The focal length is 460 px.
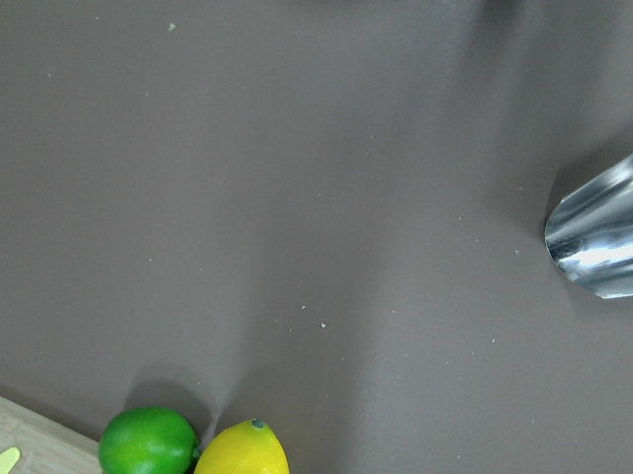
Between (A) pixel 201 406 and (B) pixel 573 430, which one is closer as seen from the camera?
(B) pixel 573 430

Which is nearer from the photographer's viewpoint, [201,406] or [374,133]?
[374,133]

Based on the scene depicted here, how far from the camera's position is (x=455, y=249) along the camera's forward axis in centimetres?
31.3

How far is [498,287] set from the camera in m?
0.310

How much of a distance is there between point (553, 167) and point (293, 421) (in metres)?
0.254

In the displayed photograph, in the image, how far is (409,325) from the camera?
0.320 m

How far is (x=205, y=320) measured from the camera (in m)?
0.344

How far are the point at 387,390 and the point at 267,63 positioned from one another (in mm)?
249

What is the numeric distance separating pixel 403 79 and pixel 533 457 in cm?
27.4

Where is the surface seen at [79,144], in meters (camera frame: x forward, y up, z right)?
(0.354, 0.070, -0.184)

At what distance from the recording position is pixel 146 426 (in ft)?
1.043

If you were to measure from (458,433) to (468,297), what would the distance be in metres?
0.096

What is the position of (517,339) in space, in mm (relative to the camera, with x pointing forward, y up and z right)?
(309, -70, 135)

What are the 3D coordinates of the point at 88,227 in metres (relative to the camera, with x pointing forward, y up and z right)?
(0.356, 0.006, -0.179)

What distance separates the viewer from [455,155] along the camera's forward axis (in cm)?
31.0

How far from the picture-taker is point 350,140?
32.0 cm

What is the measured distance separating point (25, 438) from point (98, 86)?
282 mm

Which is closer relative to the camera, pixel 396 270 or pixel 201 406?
pixel 396 270

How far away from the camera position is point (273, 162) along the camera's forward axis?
330mm

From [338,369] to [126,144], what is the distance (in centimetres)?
23.2

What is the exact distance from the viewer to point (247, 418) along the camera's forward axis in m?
0.343
